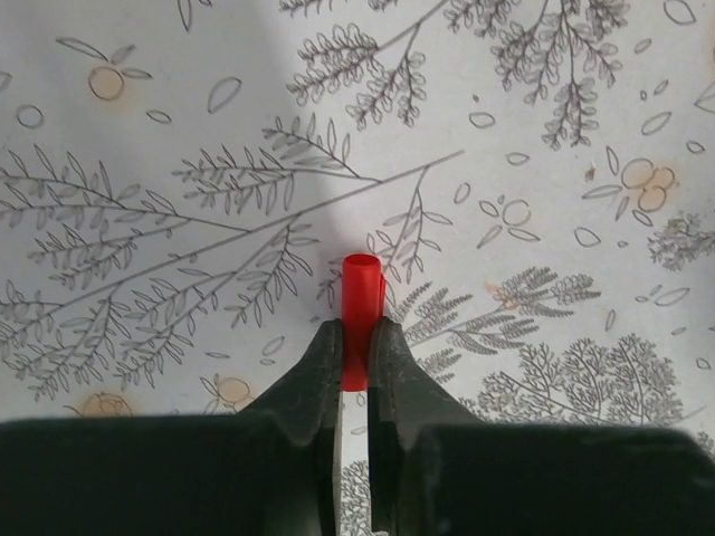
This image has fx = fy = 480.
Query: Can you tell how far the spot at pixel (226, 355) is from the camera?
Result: About 15.5 cm
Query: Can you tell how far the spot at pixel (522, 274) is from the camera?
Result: About 14.8 cm
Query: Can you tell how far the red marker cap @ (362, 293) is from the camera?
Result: About 13.6 cm
